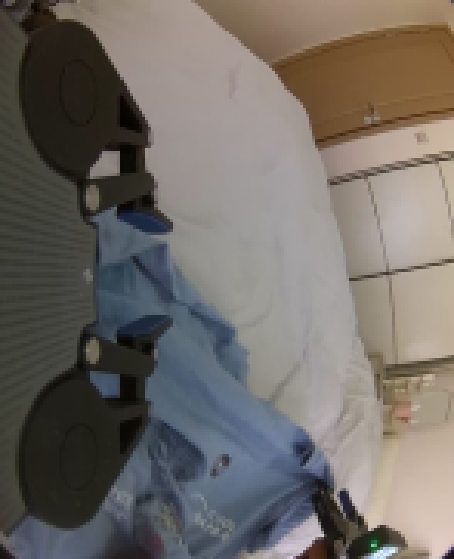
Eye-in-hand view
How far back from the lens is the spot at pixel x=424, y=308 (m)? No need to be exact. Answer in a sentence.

The z-distance from the camera to the spot at pixel x=424, y=308 is 1.5 meters.

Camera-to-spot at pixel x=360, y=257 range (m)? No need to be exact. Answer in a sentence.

Relative to the camera, the spot at pixel x=360, y=257 sits at a depth of 1.8 meters.

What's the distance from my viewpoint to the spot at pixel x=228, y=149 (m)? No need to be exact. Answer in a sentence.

The spot at pixel x=228, y=149 sits 0.4 meters from the camera.

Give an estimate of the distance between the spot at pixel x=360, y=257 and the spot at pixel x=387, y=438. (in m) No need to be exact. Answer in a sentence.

The spot at pixel x=387, y=438 lies at a distance from the spot at pixel x=360, y=257 of about 1.4 meters.

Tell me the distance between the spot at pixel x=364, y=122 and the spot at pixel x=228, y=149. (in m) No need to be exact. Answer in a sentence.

The distance separating the spot at pixel x=364, y=122 and the spot at pixel x=228, y=149 is roughly 1.9 meters.

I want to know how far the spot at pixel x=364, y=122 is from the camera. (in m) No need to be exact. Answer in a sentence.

Relative to the camera, the spot at pixel x=364, y=122 sits at a depth of 1.6 meters.

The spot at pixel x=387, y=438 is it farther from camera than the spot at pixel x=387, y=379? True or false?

False

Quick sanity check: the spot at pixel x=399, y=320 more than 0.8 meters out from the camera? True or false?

True

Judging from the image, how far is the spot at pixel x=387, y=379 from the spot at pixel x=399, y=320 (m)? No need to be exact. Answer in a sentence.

Between the spot at pixel x=387, y=379 and the spot at pixel x=399, y=320, the distance is 0.4 meters.

